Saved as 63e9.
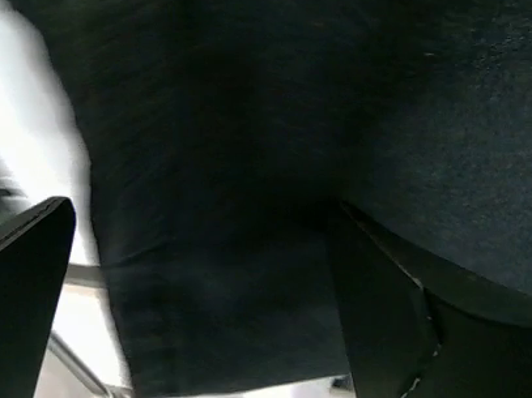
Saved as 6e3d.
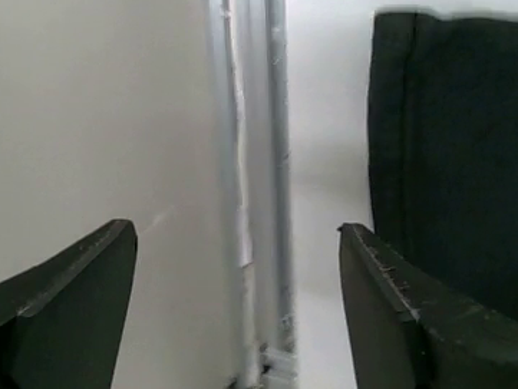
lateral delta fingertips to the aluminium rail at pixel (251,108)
Right 0.3 cm.
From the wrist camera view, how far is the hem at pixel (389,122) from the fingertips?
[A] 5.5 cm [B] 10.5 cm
[B]
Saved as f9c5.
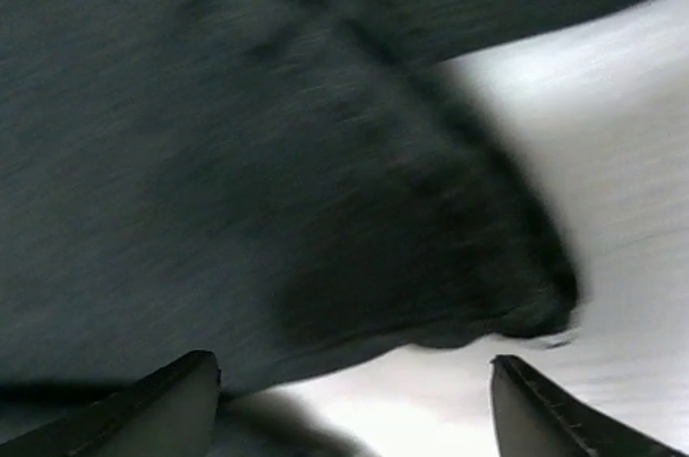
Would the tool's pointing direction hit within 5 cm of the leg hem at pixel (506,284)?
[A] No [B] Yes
[B]
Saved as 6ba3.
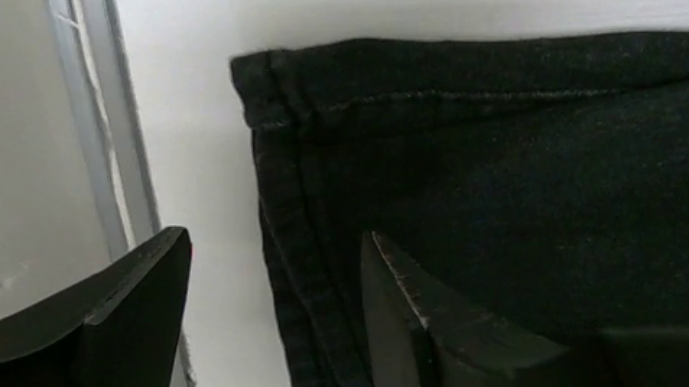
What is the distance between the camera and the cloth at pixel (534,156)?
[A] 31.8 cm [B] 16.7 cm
[B]
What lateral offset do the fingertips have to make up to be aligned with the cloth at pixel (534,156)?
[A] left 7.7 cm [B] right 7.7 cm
[B]
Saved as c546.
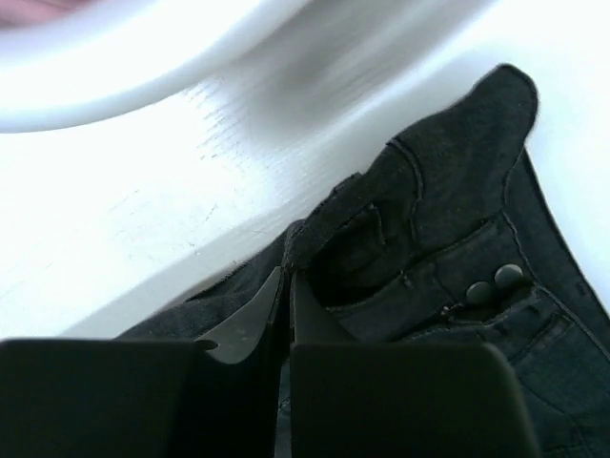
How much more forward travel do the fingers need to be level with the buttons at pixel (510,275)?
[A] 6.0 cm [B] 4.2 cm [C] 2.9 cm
[B]
